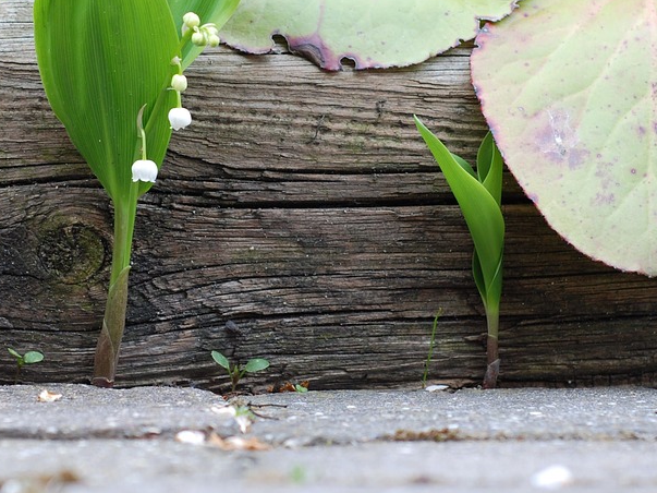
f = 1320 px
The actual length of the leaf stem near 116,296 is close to 6.1 cm.
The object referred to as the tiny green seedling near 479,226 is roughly 8.9 cm long.
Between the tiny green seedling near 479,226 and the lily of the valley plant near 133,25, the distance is 13.0 cm.
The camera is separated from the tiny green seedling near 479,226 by 42.1 cm.
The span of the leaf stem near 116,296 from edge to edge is 0.7 cm.
